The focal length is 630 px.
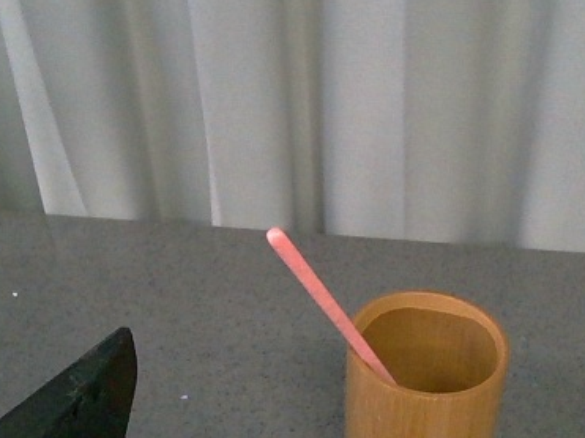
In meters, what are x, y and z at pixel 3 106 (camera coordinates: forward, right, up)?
(0.676, -0.303, 0.119)

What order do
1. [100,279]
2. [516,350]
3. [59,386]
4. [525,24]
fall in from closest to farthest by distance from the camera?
[59,386] < [516,350] < [525,24] < [100,279]

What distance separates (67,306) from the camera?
565 mm

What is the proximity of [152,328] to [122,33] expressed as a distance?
0.29 m

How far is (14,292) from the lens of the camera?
0.59 metres

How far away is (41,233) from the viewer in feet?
2.20

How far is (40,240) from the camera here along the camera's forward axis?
0.66 m

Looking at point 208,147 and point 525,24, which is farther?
point 208,147

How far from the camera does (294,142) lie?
2.051 ft

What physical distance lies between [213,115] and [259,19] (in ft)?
0.33

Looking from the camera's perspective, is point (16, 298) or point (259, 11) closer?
point (259, 11)

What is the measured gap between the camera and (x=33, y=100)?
62.1 cm

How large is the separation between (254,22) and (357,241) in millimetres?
233

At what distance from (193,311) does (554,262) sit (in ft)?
1.11

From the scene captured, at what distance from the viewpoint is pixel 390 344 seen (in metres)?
0.36

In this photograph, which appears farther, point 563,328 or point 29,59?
point 29,59

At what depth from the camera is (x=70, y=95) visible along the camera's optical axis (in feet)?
2.02

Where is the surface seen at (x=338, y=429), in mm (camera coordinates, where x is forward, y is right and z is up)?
(430, 32, -144)

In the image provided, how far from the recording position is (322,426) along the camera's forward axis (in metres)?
0.43

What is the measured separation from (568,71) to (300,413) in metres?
0.35

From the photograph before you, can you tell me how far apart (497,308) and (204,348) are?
0.817ft

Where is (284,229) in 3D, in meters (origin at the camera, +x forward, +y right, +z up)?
(0.665, -0.007, -0.011)

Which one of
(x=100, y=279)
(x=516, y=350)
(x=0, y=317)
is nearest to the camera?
(x=516, y=350)
